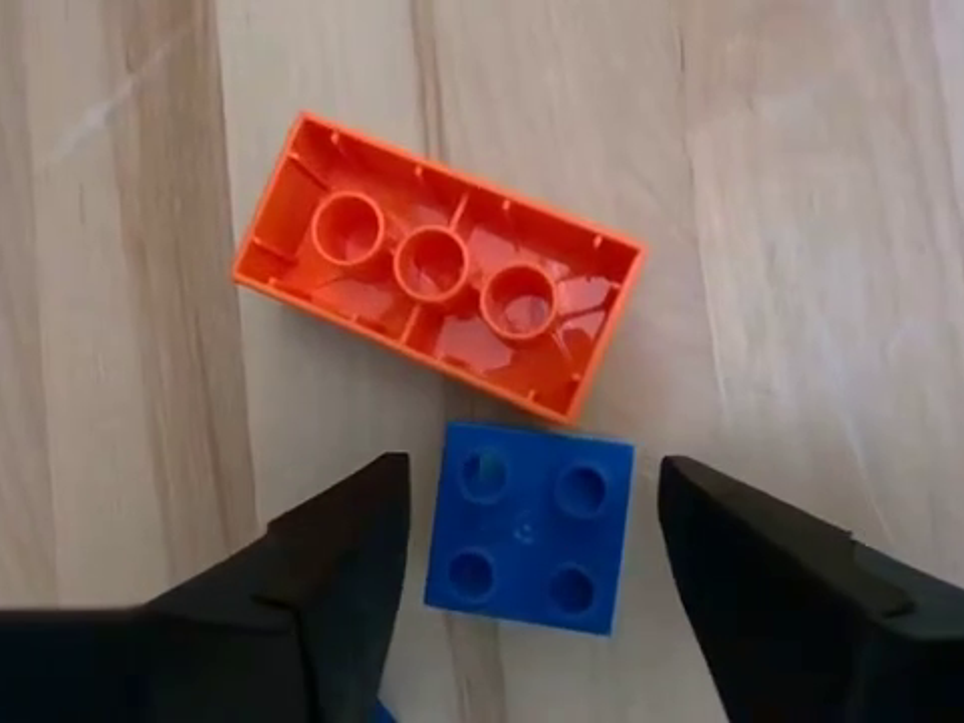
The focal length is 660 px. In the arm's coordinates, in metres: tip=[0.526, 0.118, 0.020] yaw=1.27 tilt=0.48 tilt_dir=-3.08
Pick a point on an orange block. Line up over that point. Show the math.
Orange block: at (436, 264)
Where the gripper would land: (548, 475)
Offset right in the image ≈ -0.019 m
Offset up in the image ≈ 0.036 m
Image right, in the arm's axes = (cos(yaw), sin(yaw)) = (cos(1.27), sin(1.27)) = (0.296, 0.955)
Image up, in the arm's axes = (-sin(yaw), cos(yaw)) = (-0.955, 0.296)
Move = offset right * image right + offset up * image up = -0.019 * (0.296, 0.955) + 0.036 * (-0.955, 0.296) = (-0.040, -0.007) m
Target = tip + move = (0.526, 0.118) + (-0.040, -0.007) = (0.486, 0.111) m
Distance to move = sqrt((-0.040)^2 + (-0.007)^2) = 0.041 m
Lined up already (within 0.02 m)? 0.041 >= 0.02, so no
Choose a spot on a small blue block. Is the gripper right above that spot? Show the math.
Small blue block: at (535, 525)
Where the gripper would land: (548, 475)
Offset right in the image ≈ -0.003 m
Offset up in the image ≈ -0.008 m
Image right, in the arm's axes = (cos(yaw), sin(yaw)) = (cos(1.27), sin(1.27)) = (0.296, 0.955)
Image up, in the arm's axes = (-sin(yaw), cos(yaw)) = (-0.955, 0.296)
Move = offset right * image right + offset up * image up = -0.003 * (0.296, 0.955) + (-0.008) * (-0.955, 0.296) = (0.007, -0.005) m
Target = tip + move = (0.526, 0.118) + (0.007, -0.005) = (0.533, 0.113) m
Distance to move = sqrt(0.007^2 + (-0.005)^2) = 0.009 m
Lined up (within 0.02 m)? 0.009 < 0.02, so yes
